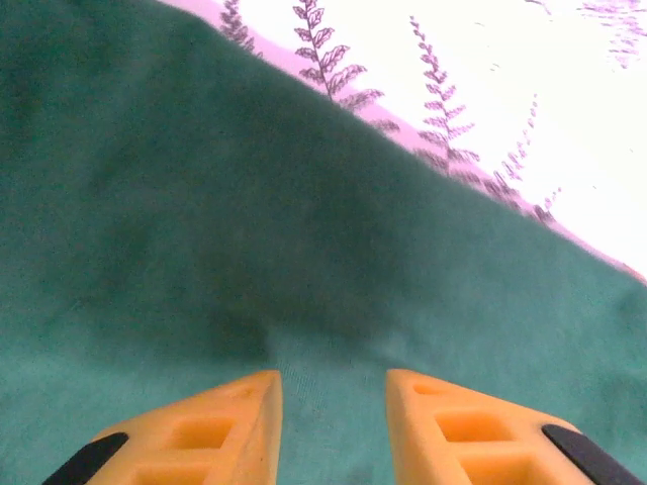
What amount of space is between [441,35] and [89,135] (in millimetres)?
93

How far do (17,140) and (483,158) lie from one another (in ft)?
0.389

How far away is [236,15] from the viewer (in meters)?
0.094

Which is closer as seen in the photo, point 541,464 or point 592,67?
point 541,464

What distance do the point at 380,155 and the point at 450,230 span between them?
0.032 meters

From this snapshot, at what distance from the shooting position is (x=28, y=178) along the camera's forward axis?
87 millimetres

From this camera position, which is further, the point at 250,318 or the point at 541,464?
the point at 250,318

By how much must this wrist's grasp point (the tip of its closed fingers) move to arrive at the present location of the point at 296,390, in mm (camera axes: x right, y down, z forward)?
(-10, 8, 18)

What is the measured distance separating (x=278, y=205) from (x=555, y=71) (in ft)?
0.300

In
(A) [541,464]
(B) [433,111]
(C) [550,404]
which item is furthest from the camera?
(C) [550,404]

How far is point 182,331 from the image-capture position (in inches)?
3.97

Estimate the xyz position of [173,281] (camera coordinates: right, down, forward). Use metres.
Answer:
(-0.039, 0.010, 0.099)

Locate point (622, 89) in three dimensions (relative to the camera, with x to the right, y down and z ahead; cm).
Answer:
(9.3, -4.8, 12.2)

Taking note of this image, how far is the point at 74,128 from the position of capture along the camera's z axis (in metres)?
0.089

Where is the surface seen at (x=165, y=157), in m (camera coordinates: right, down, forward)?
(-0.039, -0.021, 0.095)

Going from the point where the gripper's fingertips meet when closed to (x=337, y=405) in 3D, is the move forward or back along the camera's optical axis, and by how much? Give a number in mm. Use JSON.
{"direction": "forward", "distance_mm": 24}

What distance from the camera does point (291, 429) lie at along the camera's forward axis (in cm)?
11.3

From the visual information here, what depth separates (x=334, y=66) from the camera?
0.334 feet

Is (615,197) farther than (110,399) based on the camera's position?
Yes

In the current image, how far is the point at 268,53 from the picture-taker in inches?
3.85

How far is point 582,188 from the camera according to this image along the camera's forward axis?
0.126 m

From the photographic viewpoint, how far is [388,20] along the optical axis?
103mm

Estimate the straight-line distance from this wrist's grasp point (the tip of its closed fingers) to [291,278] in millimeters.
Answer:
31

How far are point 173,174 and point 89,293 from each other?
0.115ft

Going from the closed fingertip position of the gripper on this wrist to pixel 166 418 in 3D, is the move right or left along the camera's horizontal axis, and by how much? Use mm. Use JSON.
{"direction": "left", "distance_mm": 30}

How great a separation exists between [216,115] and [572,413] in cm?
15.4

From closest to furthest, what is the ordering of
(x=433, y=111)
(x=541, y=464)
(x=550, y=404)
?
(x=541, y=464) → (x=433, y=111) → (x=550, y=404)
